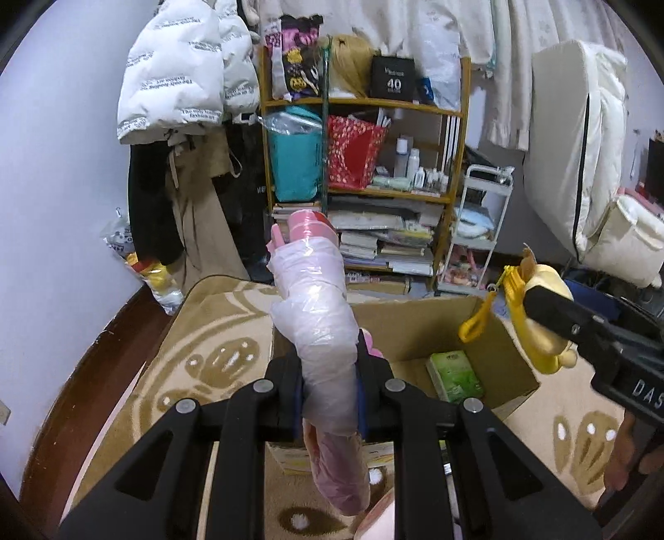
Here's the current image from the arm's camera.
Find the depth of point (x=149, y=331).
(A) 45 cm (B) 11 cm (C) 22 cm (D) 92 cm
(D) 92 cm

Camera-to-point (x=275, y=190) range?
(A) 55 cm (B) 87 cm
(B) 87 cm

Straight-line distance, point (x=262, y=436) to point (x=383, y=167)?
(A) 54 cm (B) 108 cm
(B) 108 cm

Measure how much further back point (x=118, y=190) is relative to point (x=262, y=436).
(A) 66 cm (B) 34 cm (C) 18 cm
(A) 66 cm

What distance separates point (x=383, y=167) from the camera?
(A) 50 cm (B) 25 cm (C) 100 cm (D) 198 cm
(C) 100 cm

What depth would a depth sensor at the camera report for point (x=216, y=99)?
(A) 50 cm (B) 81 cm (C) 19 cm (D) 31 cm
(A) 50 cm

